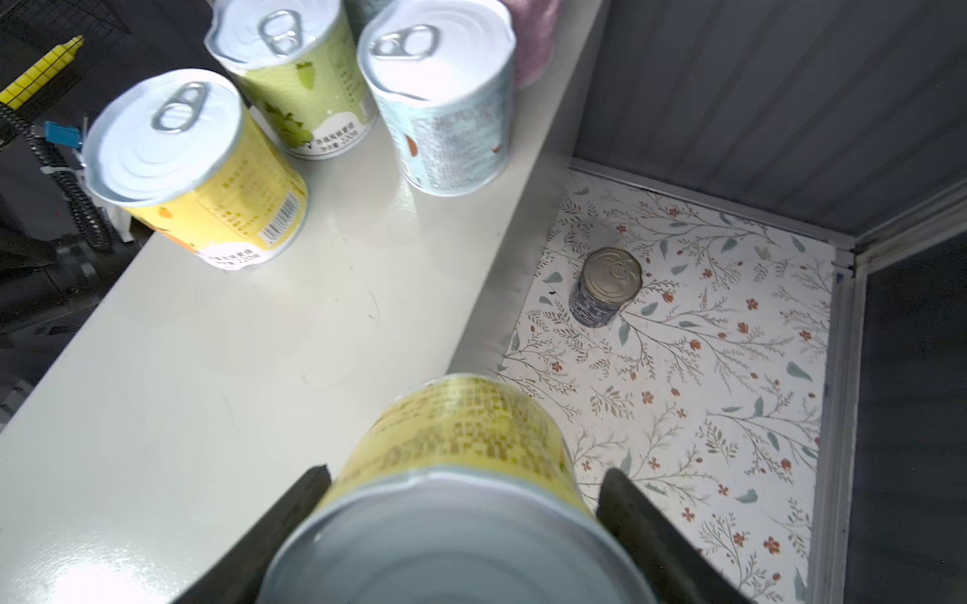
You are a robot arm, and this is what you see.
In camera coordinates, the dark-blue can has a depth of 17 inches.
Physically, the dark-blue can is about 5 inches in length.
The real-world width of the dark-blue can is close to 3 inches.
